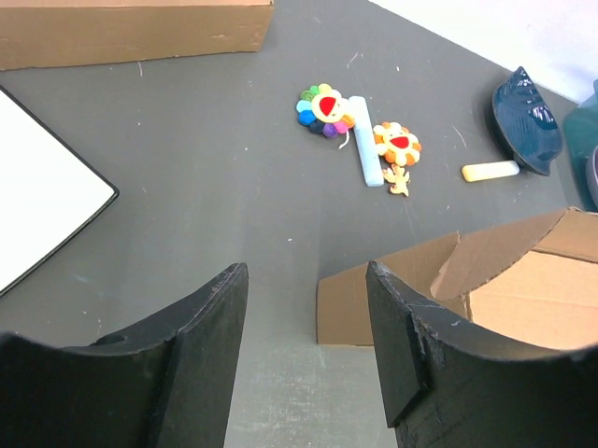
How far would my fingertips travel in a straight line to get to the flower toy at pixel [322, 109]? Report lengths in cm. ~31.6 cm.
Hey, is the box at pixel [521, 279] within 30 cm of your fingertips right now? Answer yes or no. Yes.
